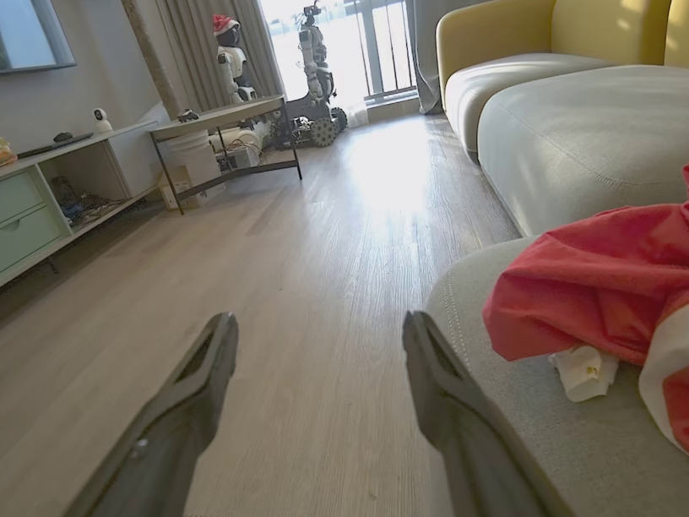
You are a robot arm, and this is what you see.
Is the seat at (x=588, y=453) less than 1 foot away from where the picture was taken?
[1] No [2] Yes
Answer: [2] Yes
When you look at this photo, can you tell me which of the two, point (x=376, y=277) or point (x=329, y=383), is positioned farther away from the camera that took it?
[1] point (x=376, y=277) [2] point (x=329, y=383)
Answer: [1] point (x=376, y=277)
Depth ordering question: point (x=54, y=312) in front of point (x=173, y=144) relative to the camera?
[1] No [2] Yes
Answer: [2] Yes
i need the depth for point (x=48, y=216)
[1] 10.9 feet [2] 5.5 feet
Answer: [2] 5.5 feet
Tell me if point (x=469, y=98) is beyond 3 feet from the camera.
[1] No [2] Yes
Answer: [2] Yes
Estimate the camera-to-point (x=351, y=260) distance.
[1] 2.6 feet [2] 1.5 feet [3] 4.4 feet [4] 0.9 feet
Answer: [3] 4.4 feet
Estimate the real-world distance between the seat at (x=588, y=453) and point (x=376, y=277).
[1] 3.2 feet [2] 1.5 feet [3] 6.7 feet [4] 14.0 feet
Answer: [1] 3.2 feet
